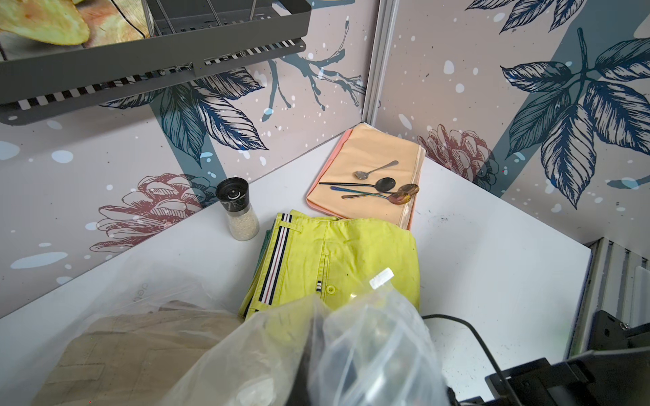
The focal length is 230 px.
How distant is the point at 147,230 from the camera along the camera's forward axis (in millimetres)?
537

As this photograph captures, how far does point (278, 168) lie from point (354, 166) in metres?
0.241

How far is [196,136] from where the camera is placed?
1.718 ft

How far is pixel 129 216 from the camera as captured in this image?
49.9 cm

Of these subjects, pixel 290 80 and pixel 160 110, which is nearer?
pixel 160 110

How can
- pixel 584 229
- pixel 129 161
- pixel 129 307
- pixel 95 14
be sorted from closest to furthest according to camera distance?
pixel 95 14 → pixel 129 307 → pixel 129 161 → pixel 584 229

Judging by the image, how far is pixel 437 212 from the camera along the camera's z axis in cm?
59.6

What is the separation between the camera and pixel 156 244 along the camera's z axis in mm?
508

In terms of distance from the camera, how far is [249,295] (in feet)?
1.207

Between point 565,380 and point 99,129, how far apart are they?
670mm

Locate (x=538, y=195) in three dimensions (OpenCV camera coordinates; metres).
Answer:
(0.586, -0.007, 0.619)

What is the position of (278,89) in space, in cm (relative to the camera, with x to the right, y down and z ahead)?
(-12.2, -27.6, 61.4)

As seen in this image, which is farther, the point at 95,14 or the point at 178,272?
the point at 178,272

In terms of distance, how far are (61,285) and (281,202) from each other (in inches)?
17.86

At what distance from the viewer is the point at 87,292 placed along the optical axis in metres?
0.435

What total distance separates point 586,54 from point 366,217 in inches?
20.93

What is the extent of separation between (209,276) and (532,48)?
0.831 m

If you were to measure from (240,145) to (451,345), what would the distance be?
2.035 ft

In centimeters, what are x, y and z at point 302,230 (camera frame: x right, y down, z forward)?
(-4.1, 6.0, 45.2)

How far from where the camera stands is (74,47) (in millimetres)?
229

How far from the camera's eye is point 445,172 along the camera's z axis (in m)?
0.701

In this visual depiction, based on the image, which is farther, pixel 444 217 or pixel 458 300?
pixel 444 217

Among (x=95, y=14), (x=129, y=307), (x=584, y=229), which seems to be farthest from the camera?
(x=584, y=229)
